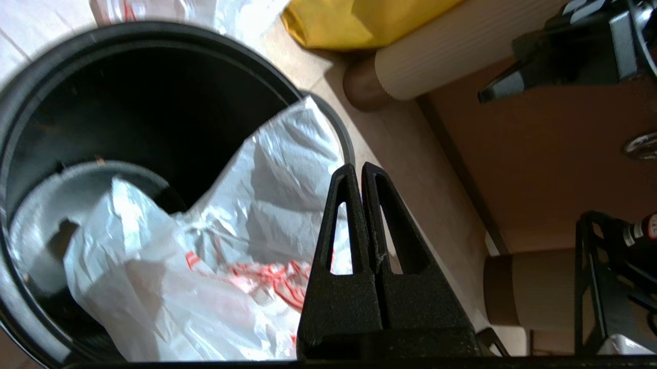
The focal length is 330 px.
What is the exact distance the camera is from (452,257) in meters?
1.010

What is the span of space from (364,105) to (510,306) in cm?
79.2

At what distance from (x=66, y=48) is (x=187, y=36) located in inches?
2.99

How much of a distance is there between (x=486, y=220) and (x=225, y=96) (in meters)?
1.121

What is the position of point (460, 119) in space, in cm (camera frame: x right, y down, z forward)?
(39.6, -20.8, 100.1)

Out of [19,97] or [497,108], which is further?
[497,108]

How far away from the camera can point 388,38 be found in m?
0.712

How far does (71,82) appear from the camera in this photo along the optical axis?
218mm

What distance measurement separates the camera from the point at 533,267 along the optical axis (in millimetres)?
1037

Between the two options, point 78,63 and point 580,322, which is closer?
point 78,63

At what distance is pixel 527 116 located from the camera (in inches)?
35.35

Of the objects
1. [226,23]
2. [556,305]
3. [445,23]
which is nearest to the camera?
[226,23]

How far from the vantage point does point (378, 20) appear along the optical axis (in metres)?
0.678

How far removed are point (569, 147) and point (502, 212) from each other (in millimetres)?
318

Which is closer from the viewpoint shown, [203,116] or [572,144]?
[203,116]

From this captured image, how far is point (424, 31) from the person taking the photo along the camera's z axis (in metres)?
0.662

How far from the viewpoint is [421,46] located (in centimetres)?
66.4

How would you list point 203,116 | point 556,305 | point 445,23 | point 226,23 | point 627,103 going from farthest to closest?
point 556,305 → point 627,103 → point 445,23 → point 226,23 → point 203,116

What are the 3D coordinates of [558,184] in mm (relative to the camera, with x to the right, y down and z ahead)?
(681, -11, 980)

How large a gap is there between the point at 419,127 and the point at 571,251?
598 millimetres

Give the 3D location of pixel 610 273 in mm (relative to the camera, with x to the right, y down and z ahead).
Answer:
(364, 111, 428)

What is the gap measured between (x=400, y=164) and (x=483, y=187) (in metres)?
0.373

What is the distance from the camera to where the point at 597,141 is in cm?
85.2
